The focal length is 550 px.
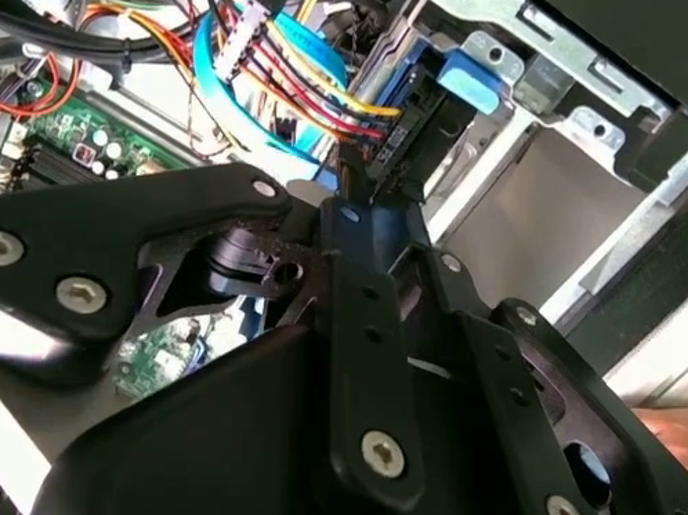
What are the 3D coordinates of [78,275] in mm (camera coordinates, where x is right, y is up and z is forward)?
(-35, -2, 71)

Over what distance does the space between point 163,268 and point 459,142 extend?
0.334 ft

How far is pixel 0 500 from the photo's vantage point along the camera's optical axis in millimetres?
336

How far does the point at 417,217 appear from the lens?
0.144m

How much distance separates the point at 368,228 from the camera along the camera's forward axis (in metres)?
0.120

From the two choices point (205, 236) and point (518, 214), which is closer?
point (205, 236)

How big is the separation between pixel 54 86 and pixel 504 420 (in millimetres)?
286

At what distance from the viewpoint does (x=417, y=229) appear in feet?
0.454

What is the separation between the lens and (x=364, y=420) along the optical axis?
0.223 feet

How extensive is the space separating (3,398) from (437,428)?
0.188 ft

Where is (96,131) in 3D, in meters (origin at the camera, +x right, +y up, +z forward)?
(-0.138, 0.070, 0.298)

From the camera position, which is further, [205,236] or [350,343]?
[205,236]

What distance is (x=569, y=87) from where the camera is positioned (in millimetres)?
150

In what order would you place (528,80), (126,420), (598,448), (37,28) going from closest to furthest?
(126,420) → (598,448) → (528,80) → (37,28)

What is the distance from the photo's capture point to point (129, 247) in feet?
0.259

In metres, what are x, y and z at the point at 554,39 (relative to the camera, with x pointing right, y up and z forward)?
(0.051, 0.053, 0.129)

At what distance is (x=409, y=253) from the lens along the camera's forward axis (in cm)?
13.4

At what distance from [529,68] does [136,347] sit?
0.316 m

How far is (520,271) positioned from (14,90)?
0.886 ft

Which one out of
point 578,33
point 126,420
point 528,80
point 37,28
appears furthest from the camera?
point 37,28

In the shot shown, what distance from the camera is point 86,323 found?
66 mm
